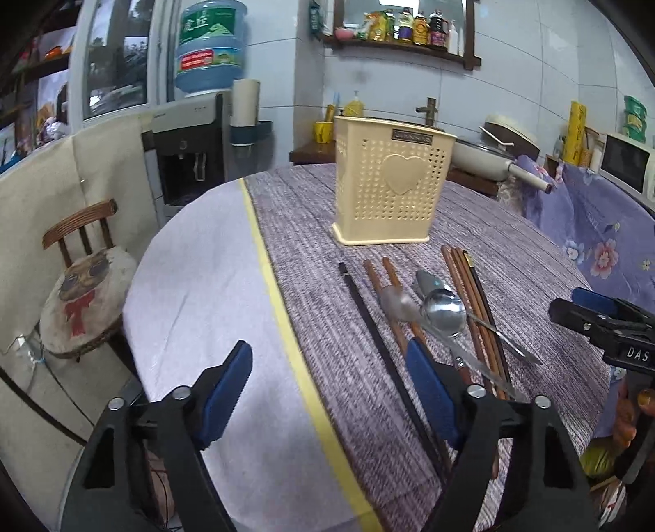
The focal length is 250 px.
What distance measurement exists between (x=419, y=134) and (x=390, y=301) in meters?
0.187

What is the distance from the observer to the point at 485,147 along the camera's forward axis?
2.310 ft

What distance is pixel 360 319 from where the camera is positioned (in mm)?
215

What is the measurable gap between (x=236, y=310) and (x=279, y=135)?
888 mm

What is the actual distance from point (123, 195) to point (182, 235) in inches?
25.33

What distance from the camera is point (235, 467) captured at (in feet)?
0.349

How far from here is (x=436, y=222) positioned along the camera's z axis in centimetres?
39.3

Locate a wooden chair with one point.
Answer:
(82, 279)

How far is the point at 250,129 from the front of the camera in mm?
711

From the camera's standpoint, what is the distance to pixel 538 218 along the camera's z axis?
25.47 inches

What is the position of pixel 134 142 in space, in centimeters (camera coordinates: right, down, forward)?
(-69.9, -45.6, 62.8)

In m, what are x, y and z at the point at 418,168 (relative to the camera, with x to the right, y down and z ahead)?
(0.107, -0.115, 0.266)

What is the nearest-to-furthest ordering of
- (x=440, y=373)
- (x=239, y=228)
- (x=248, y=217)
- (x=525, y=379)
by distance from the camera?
(x=440, y=373)
(x=525, y=379)
(x=239, y=228)
(x=248, y=217)

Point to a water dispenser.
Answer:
(193,143)

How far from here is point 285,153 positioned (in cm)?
93.6

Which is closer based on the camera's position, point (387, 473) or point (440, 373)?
point (440, 373)

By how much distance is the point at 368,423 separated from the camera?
0.452ft

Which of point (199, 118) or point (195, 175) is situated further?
point (195, 175)

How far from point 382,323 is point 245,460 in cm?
15.5

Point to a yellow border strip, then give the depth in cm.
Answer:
(283, 328), 20.2 cm
